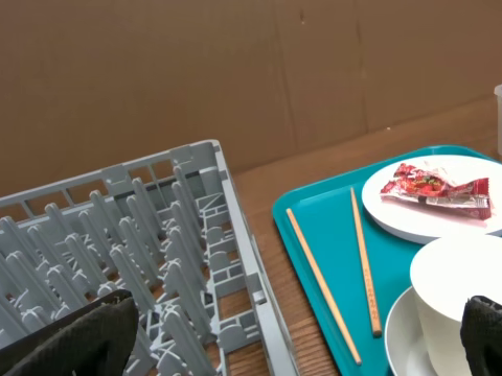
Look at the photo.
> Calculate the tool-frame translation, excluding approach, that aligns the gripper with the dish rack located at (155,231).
In the gripper frame, pointing the fingers straight at the dish rack located at (155,231) calls for a shift of 19.4 cm to the left and 17.7 cm down.
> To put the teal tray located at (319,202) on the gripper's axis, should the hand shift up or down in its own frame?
To aim directly at the teal tray located at (319,202), the end effector must shift, in its own frame, down.
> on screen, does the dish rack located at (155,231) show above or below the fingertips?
The dish rack located at (155,231) appears above the fingertips in the photo.
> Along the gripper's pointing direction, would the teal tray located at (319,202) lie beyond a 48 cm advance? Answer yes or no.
no
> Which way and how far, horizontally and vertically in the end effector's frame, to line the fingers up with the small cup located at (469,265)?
The alignment correction needed for the small cup located at (469,265) in gripper coordinates is 10.8 cm to the right and 6.7 cm down.
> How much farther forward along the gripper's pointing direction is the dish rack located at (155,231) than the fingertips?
In the pointing direction, the distance still to close between the jaws and the dish rack located at (155,231) is 30.9 cm.
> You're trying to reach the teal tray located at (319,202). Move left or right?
Relative to the gripper, the teal tray located at (319,202) is on the right.
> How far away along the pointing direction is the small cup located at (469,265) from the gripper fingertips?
Along the tool axis, the small cup located at (469,265) sits beyond the tool tip by 10.2 cm.
